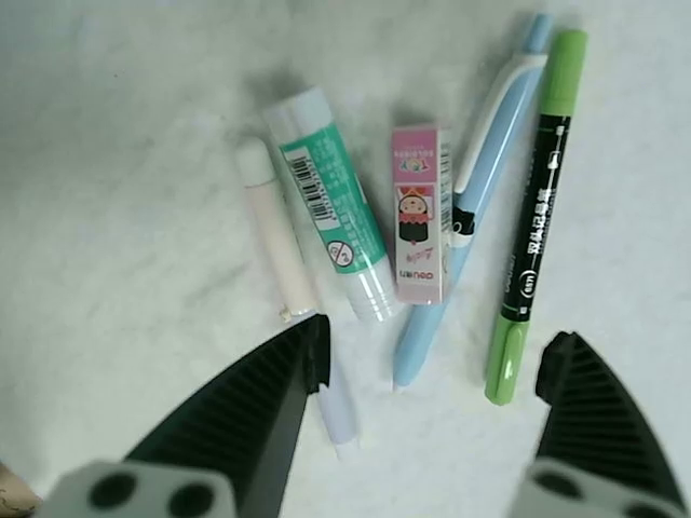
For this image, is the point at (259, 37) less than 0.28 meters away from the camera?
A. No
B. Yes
B
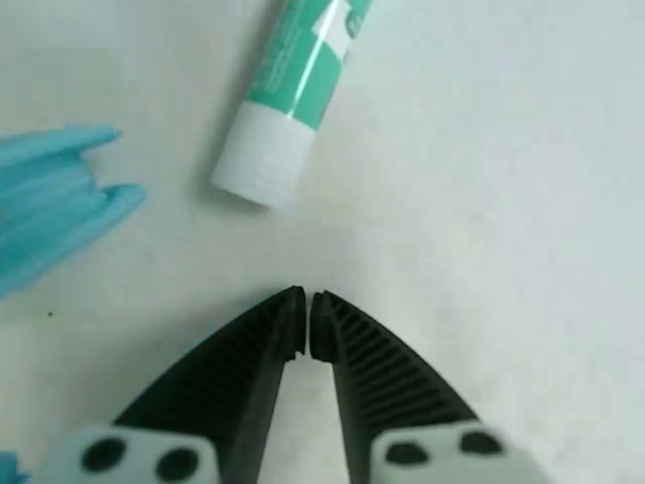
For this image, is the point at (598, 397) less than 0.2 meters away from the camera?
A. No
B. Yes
B
